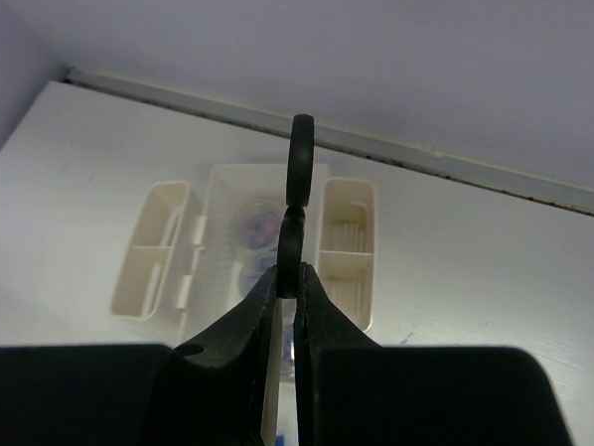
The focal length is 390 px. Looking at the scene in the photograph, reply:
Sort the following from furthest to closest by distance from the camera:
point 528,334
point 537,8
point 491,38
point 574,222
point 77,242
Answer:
point 77,242, point 574,222, point 528,334, point 491,38, point 537,8

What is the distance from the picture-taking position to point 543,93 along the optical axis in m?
0.345

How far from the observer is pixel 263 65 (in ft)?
1.541

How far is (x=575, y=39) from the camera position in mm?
289

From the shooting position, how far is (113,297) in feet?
1.039

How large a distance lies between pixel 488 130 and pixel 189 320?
1.186 ft

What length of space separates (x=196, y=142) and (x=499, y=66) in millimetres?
376

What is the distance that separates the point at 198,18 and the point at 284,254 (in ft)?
1.335

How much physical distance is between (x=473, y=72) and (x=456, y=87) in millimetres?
27

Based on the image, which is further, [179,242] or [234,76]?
[234,76]

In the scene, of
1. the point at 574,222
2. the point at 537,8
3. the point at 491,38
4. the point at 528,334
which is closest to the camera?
the point at 537,8

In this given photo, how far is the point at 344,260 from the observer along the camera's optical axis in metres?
0.315

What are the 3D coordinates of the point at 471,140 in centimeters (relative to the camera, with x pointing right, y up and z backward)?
(19.8, 9.4, -44.1)

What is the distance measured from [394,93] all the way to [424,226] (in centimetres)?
15.0

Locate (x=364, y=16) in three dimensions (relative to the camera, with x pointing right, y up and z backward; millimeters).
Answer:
(60, 185, -348)

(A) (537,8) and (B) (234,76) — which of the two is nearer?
(A) (537,8)

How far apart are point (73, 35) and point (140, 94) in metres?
0.127

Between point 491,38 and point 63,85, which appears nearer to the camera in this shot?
point 491,38

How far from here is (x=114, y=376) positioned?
32 millimetres

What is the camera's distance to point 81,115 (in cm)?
60.1

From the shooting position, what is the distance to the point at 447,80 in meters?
0.378

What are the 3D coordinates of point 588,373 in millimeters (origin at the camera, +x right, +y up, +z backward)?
(269, -139, -353)

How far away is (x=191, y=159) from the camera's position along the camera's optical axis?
530 millimetres
